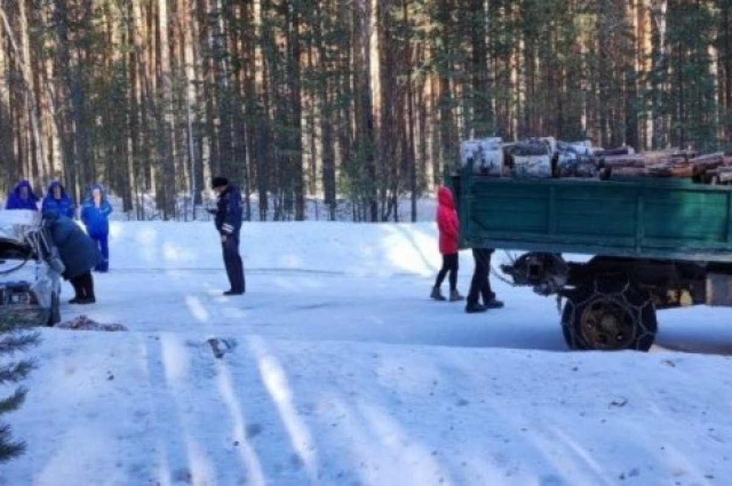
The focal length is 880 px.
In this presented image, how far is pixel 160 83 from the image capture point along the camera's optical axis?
34.6 meters

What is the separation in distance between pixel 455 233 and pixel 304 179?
1826cm

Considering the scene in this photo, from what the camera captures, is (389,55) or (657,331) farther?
(389,55)

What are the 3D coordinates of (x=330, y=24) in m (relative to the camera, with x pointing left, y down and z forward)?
(1.14, -7.09, 28.38)

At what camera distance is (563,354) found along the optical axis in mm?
6527

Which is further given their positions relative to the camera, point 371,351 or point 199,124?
point 199,124

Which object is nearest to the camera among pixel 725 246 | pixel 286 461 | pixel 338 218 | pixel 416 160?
pixel 286 461

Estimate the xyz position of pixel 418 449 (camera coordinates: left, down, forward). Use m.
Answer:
(-0.31, 1.20, 5.11)

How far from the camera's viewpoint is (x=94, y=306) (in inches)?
501

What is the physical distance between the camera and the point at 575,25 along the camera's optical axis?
28.0m

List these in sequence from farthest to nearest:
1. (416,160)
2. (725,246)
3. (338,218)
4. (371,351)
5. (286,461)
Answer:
(416,160)
(338,218)
(725,246)
(371,351)
(286,461)

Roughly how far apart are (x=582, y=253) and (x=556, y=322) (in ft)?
8.20

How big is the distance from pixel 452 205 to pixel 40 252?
541 cm

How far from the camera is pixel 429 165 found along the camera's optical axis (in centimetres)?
4084

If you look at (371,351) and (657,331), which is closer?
(371,351)

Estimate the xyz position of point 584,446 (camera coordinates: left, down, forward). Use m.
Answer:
(-1.27, 1.18, 5.09)

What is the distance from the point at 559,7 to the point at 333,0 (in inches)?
321

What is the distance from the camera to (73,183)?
109 ft

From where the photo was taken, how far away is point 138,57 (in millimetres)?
39344

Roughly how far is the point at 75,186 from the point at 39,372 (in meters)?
29.2

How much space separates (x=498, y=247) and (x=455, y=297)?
152 inches

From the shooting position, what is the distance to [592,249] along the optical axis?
8336 millimetres

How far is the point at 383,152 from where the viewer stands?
936 inches
